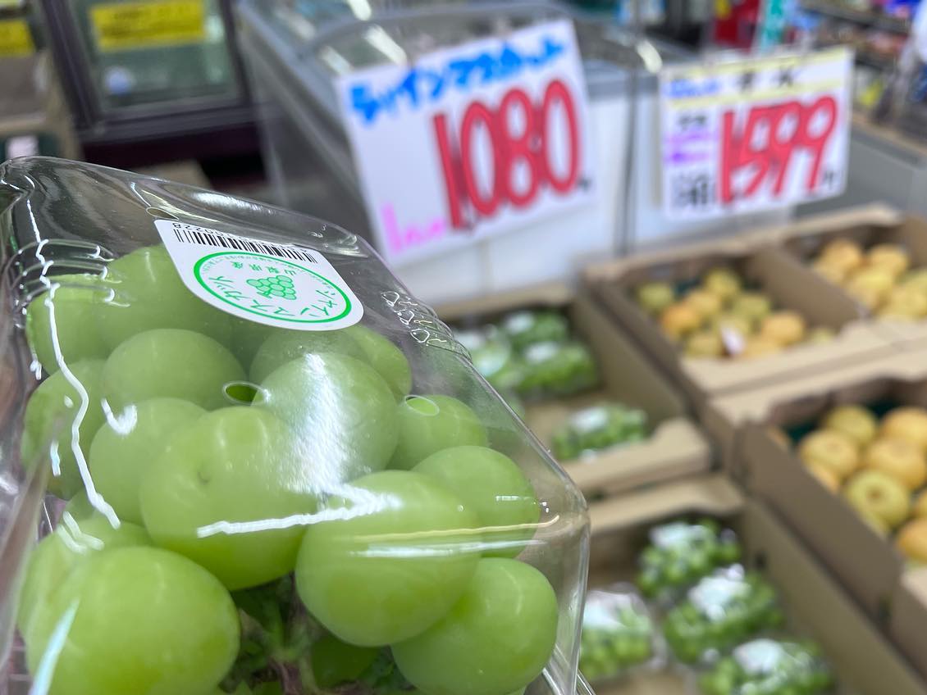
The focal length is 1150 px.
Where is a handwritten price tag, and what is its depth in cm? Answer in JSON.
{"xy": [470, 141], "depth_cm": 122.8}
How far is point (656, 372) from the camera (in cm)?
126.5
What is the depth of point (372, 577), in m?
0.506
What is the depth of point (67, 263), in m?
0.572
